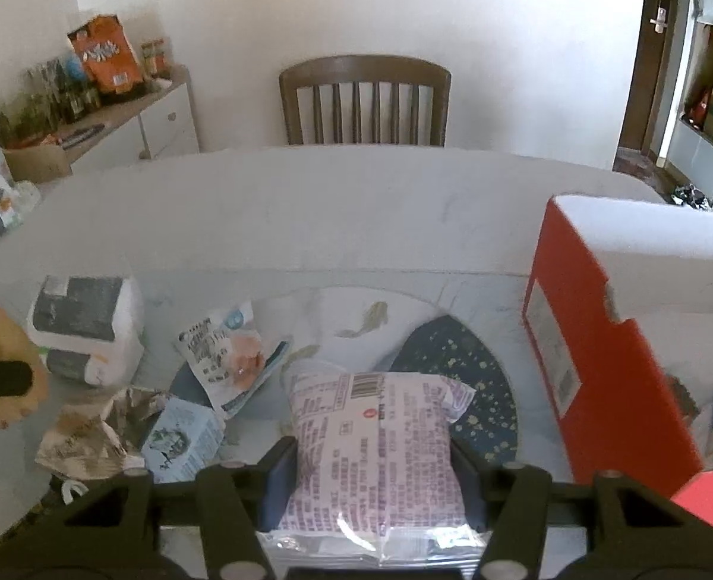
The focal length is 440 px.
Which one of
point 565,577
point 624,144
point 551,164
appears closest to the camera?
point 565,577

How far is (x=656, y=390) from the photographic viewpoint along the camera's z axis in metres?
0.15

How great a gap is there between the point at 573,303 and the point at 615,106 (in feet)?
3.90

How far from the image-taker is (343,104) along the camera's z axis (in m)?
1.17

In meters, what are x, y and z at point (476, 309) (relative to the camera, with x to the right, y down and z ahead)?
(0.097, 0.014, 0.349)

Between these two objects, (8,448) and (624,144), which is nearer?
(8,448)

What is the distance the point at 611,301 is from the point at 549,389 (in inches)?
3.82

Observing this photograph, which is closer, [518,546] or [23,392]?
[518,546]

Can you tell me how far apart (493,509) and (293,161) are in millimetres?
561

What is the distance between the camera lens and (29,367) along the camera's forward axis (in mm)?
190

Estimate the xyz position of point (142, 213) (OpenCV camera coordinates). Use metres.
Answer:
(-0.271, -0.102, 0.513)

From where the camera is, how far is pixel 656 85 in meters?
2.28

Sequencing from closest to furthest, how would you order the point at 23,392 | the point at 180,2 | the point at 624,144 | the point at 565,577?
1. the point at 565,577
2. the point at 23,392
3. the point at 180,2
4. the point at 624,144

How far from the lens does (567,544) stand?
190 millimetres

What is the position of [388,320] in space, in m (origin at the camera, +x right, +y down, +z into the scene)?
(0.025, 0.024, 0.343)

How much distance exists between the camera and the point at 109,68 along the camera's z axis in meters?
0.91

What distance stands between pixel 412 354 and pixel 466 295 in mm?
82

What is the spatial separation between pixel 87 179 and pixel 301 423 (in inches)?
28.09

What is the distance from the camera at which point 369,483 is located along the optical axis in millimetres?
110

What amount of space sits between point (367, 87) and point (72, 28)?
93.0cm

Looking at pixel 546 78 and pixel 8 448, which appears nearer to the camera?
pixel 8 448

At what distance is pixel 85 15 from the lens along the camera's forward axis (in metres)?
0.97

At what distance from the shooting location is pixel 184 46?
1.07m
